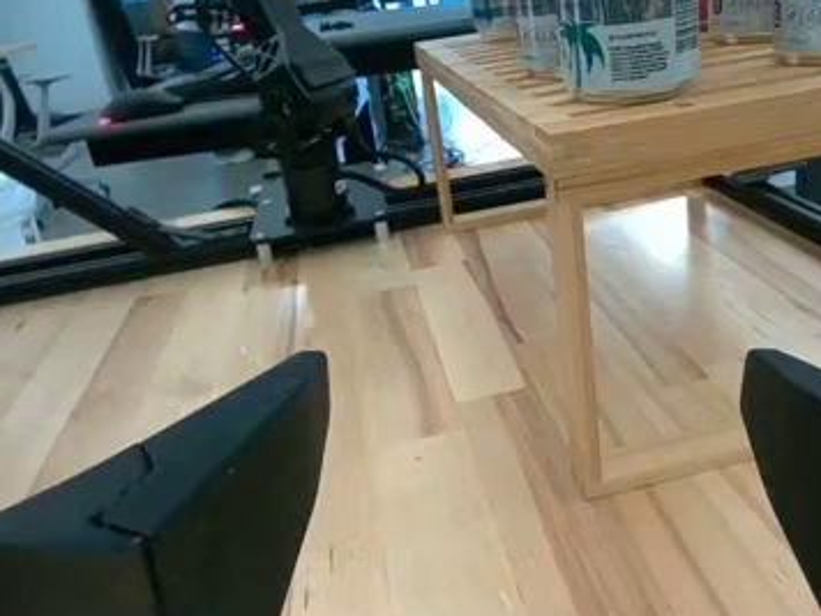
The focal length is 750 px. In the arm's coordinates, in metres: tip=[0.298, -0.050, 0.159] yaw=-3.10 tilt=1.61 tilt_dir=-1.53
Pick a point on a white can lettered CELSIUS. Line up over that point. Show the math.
White can lettered CELSIUS: at (538, 40)
Where the gripper would land: below the picture
Error right in the picture ≈ 0.025 m
Error up in the picture ≈ 0.286 m
Picture right, in the arm's axes = (cos(yaw), sin(yaw)) = (cos(-3.10), sin(-3.10)) = (-0.999, -0.042)
Picture up, in the arm's axes = (-sin(yaw), cos(yaw)) = (0.042, -0.999)
Move = error right × picture right + error up × picture up = 0.025 × (-0.999, -0.042) + 0.286 × (0.042, -0.999) = (-0.013, -0.287) m
New position = tip + move = (0.298, -0.050) + (-0.013, -0.287) = (0.285, -0.337) m
Length of the move = √((-0.013)² + (-0.287)²) = 0.287 m
Lined up already (within 0.02 m)? 0.287 ≥ 0.02, so no
